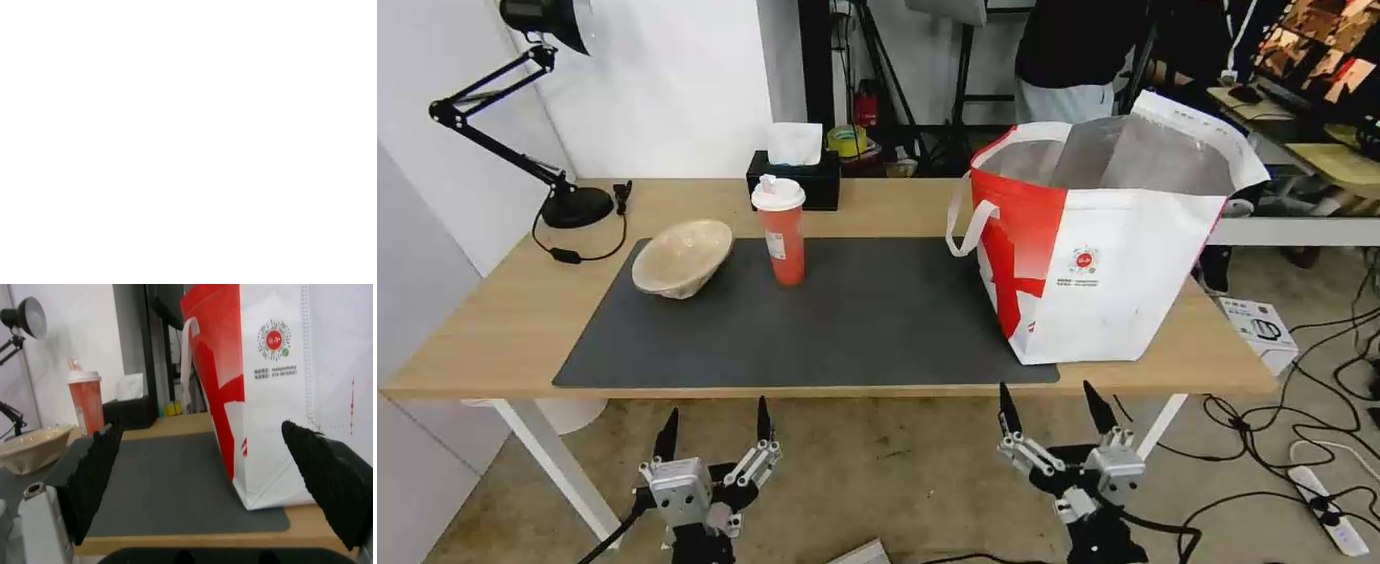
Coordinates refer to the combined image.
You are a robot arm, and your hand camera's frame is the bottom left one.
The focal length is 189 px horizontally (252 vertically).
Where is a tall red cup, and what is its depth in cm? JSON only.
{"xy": [86, 402], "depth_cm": 50.0}
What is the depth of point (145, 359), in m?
1.030
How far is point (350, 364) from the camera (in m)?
0.256
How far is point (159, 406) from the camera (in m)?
1.171
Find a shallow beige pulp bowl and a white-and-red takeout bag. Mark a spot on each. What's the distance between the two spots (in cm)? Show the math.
Shallow beige pulp bowl: at (33, 448), depth: about 50.7 cm
White-and-red takeout bag: at (279, 389), depth: about 27.4 cm
Gap in the image plane: about 55.9 cm
Depth gap = 50.7 - 27.4 = 23.3 cm
Straight-line distance = sqrt(gap in the image plane^2 + depth gap^2) = sqrt(55.9^2 + 23.3^2) = 60.6 cm
